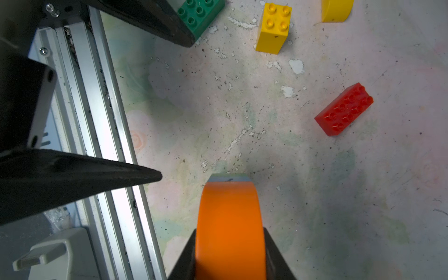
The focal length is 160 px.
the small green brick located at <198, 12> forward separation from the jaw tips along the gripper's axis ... 7.3 in
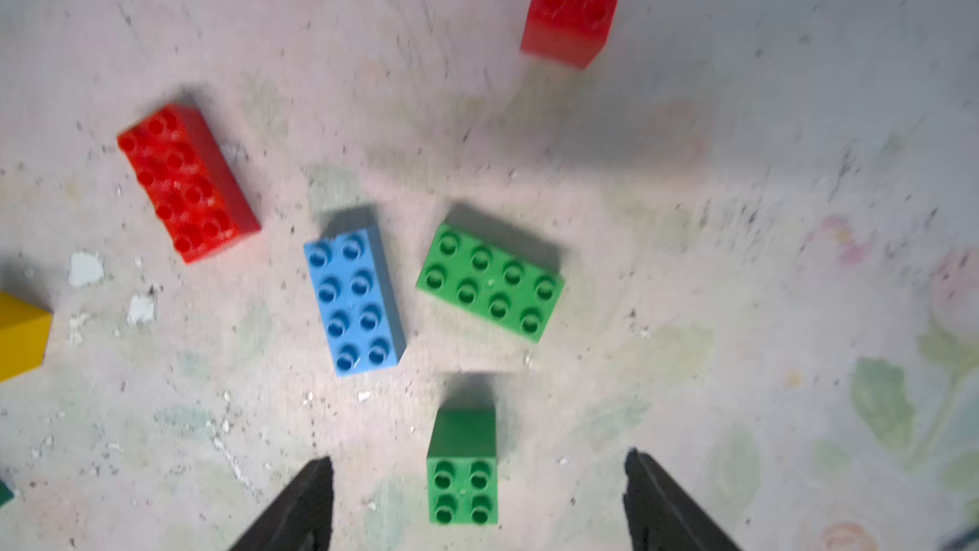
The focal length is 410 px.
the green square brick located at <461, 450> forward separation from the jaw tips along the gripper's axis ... 2.6 in
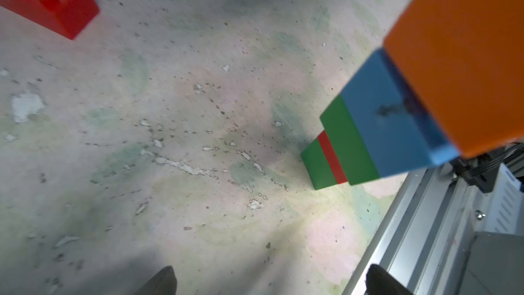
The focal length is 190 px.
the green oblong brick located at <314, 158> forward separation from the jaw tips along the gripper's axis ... 2.6 in
